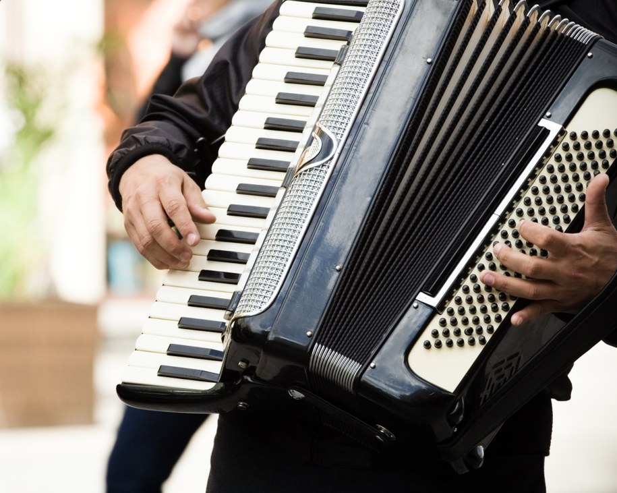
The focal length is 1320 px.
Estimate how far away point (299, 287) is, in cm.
154.2
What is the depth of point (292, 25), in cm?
175.4
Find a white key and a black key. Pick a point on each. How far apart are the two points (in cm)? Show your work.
White key: at (160, 380), depth ≈ 162.7 cm
Black key: at (187, 373), depth ≈ 162.1 cm
Offset across the image ≈ 3.5 cm
Depth offset = 162.7 - 162.1 = 0.6 cm
Total distance = sqrt(offset across the image^2 + depth offset^2) = sqrt(3.5^2 + 0.6^2) = 3.6 cm
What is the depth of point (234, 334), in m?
1.542
